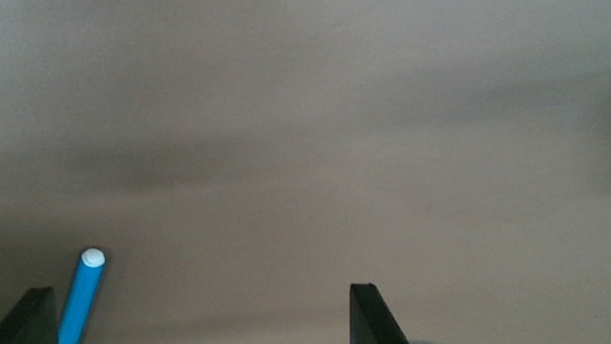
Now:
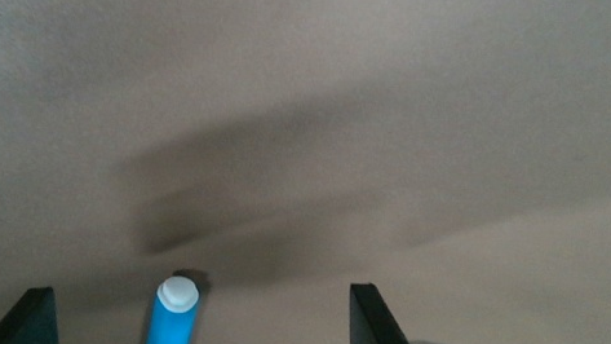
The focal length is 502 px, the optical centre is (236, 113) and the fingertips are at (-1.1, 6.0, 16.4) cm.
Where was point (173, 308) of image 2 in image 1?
[89, 264]
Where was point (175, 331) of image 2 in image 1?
[88, 277]
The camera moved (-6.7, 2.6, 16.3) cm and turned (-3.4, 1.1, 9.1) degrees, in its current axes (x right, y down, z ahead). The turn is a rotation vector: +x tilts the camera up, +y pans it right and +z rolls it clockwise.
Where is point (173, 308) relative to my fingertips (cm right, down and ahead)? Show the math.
Same point in image 1: (89, 264)
Lens distortion: small
Corrected for the turn = (89, 264) rotated by (3.4, -1.1, -9.1) degrees = (104, 255)
Shift in x = 104 - 173 = -69 px
Pixels from centre = 104 - 236 = -132 px
Depth = (focal length * move right - pixels from centre * move ahead) / shift = (502 * (-6.7) - (-132) * 16.3) / (-69) = (-3363.4 - (-2151.6)) / (-69) = -1211.8 / (-69) = 17.6 cm
Right of the camera = (x - centre x) * depth / focal length = (173 - 236) * 17.6 / 502 = -2.2 cm
Down from the camera = (y - centre y) * depth / focal length = (308 - 113) * 17.6 / 502 = 6.8 cm
From the fingertips = (right, down, depth) - fingertips = (-2.2, 6.8, 17.6) - (-1.1, 6.0, 16.4) = (-1.1, 0.8, 1.2) cm
Would closing now pinch that exact spot? maybe
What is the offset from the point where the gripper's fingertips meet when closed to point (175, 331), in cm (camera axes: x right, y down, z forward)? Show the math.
Same point in image 1: (88, 277)
Lens distortion: small
Corrected for the turn = (88, 277) rotated by (3.4, -1.1, -9.1) degrees = (106, 267)
Shift in x = 106 - 175 = -69 px
Pixels from centre = 106 - 236 = -130 px
Depth = (focal length * move right - pixels from centre * move ahead) / shift = (502 * (-6.7) - (-130) * 16.3) / (-69) = (-3363.4 - (-2119)) / (-69) = -1244.4 / (-69) = 18.0 cm
Right of the camera = (x - centre x) * depth / focal length = (175 - 236) * 18.0 / 502 = -2.2 cm
Down from the camera = (y - centre y) * depth / focal length = (331 - 113) * 18.0 / 502 = 7.8 cm
From the fingertips = (right, down, depth) - fingertips = (-2.2, 7.8, 18.0) - (-1.1, 6.0, 16.4) = (-1.1, 1.8, 1.6) cm
Would closing now pinch that exact spot? no
